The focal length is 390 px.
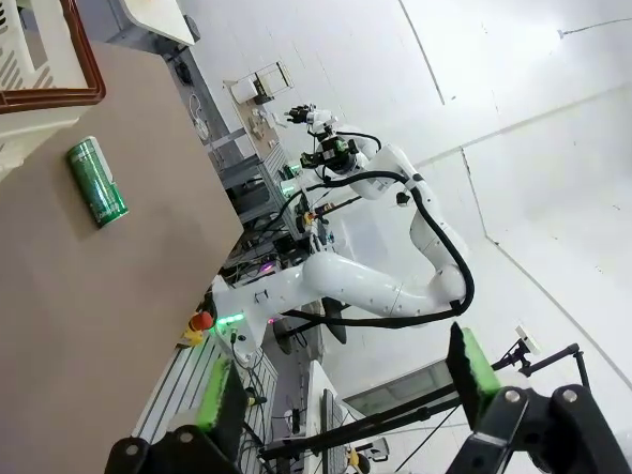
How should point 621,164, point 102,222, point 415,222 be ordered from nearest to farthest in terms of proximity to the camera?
1. point 102,222
2. point 415,222
3. point 621,164

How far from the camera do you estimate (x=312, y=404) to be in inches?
45.96

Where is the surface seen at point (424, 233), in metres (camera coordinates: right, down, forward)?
(0.288, -0.009, 1.002)

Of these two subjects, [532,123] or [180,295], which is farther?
[532,123]

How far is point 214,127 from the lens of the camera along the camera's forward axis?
417.3 cm

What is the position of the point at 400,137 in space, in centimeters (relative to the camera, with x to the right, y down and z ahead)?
(97.8, -116.8, 437.3)

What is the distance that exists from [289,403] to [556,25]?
5.028 metres

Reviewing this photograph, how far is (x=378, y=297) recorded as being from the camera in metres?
0.927

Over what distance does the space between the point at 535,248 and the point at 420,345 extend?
5.793ft

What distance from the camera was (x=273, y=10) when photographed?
151.87 inches

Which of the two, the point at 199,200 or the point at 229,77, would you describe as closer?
the point at 199,200

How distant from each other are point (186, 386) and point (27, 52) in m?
0.726

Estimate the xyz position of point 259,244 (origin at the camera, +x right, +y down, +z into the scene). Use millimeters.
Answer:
(-431, 57, 2955)

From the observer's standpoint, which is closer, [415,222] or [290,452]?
[290,452]

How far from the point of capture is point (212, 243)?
2.989ft

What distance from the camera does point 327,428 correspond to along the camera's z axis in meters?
1.124

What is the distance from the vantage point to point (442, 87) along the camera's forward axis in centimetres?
404.0

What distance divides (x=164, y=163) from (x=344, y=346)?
379.9cm

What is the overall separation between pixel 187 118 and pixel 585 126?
190.71 inches

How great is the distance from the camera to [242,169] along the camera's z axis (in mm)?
2774

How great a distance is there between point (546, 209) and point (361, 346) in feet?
9.745

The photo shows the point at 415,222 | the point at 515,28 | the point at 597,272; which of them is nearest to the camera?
the point at 415,222

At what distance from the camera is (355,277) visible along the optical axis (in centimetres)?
93.5
